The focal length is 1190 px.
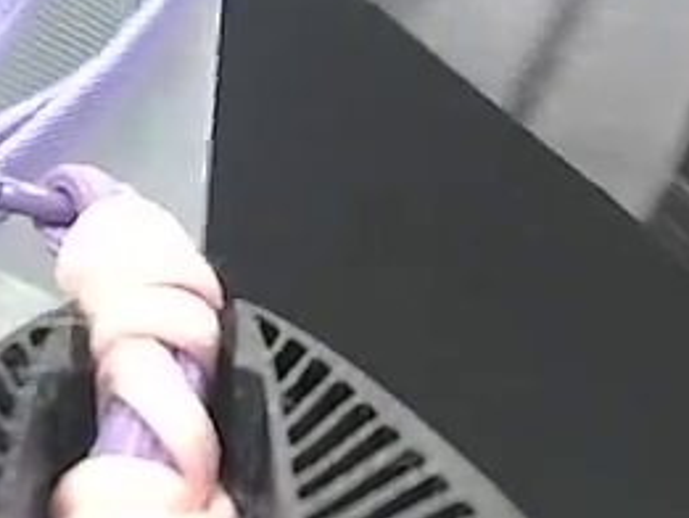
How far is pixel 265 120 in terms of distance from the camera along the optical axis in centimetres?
44.8

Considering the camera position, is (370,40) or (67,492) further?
(370,40)

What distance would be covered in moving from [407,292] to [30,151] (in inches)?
10.81

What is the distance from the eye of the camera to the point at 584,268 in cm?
46.5

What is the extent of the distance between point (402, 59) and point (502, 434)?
6.44 inches

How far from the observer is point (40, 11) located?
184mm

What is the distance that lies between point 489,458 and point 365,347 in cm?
5.4

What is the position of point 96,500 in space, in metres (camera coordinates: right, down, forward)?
(-0.023, 0.022, 0.111)

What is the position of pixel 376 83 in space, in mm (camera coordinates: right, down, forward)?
(13, -71, 478)

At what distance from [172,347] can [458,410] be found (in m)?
0.292

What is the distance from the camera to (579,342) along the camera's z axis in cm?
44.5

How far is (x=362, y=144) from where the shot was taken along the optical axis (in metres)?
0.461

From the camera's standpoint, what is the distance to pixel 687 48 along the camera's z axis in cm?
58.9

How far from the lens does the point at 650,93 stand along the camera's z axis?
0.600m

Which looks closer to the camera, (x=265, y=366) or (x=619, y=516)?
(x=265, y=366)

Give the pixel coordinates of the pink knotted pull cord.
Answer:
[138, 302]

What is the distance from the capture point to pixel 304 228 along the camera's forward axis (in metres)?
0.428
